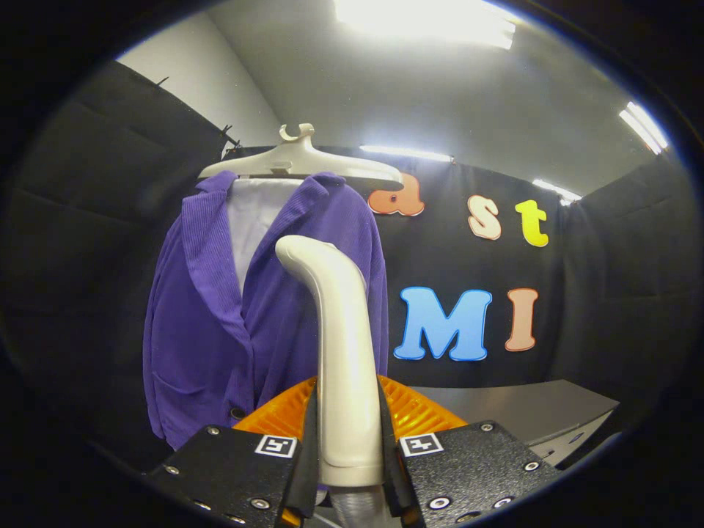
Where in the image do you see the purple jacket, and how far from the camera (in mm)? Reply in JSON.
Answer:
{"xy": [215, 323], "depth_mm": 250}

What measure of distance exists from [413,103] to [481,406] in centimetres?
247.6

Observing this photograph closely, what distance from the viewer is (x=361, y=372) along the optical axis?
0.334 feet

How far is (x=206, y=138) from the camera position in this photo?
857 mm

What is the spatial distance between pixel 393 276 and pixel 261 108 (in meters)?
2.299

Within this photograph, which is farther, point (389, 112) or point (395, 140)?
point (395, 140)

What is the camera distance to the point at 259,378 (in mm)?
230

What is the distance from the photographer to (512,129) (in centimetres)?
158.1

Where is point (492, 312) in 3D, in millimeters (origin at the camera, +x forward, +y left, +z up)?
(761, -518, -197)

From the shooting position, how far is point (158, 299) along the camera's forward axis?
0.273 meters

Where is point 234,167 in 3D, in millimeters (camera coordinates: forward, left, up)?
(375, 217, 208)

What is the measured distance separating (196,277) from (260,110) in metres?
2.426

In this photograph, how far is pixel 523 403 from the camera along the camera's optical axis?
1.117ft

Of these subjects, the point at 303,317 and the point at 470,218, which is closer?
the point at 303,317

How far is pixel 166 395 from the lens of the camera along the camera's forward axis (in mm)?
221

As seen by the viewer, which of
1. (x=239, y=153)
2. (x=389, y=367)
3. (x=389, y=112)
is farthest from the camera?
(x=389, y=112)

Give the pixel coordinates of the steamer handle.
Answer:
[340, 345]

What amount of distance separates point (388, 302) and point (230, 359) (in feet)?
2.029

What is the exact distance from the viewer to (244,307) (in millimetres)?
268
